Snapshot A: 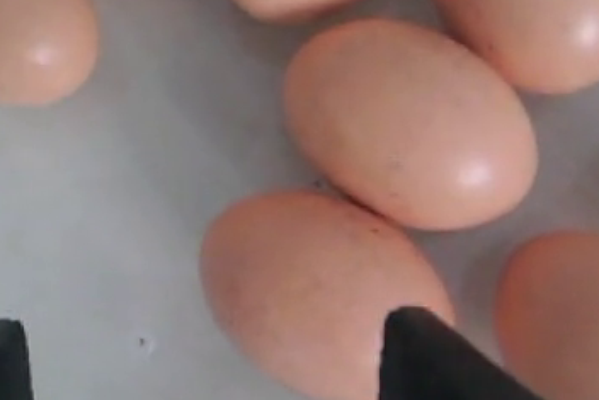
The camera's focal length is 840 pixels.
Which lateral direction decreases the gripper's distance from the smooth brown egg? right
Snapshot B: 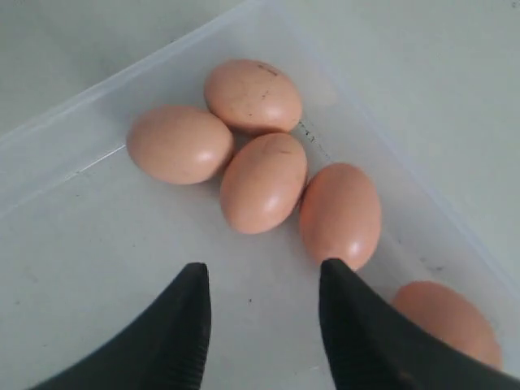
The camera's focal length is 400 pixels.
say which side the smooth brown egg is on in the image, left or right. right
